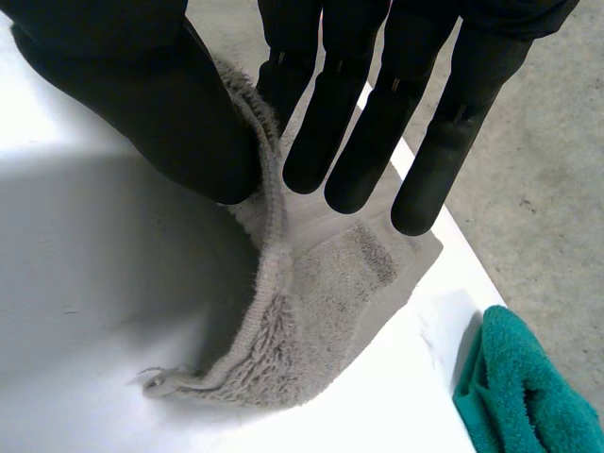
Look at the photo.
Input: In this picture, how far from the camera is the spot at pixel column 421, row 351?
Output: 28.3 centimeters.
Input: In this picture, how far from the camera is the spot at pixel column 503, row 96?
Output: 56.8 centimeters.
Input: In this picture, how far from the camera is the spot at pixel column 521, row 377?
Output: 24.8 centimeters.
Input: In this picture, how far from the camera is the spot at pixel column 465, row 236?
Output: 63.8 centimeters.
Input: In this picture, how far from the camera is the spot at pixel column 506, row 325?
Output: 33.9 centimeters.
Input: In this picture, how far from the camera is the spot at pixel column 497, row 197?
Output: 60.3 centimeters.
